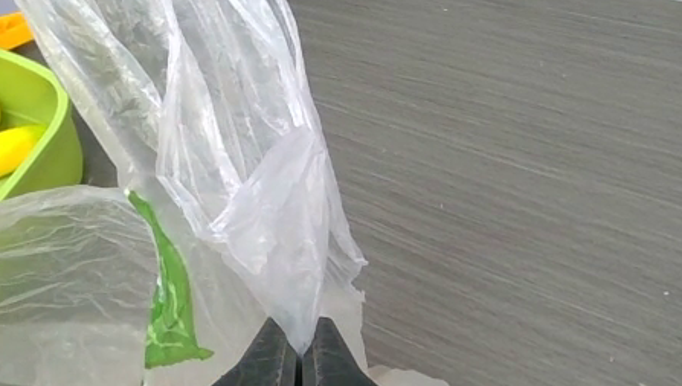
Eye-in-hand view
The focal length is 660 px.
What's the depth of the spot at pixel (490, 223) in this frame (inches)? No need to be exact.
18
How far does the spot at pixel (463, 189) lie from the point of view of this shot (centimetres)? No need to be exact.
48
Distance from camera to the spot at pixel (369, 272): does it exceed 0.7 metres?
no
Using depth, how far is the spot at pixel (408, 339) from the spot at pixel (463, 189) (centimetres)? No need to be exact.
12
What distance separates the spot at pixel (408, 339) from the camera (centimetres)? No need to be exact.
42
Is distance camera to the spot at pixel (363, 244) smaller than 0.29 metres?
no
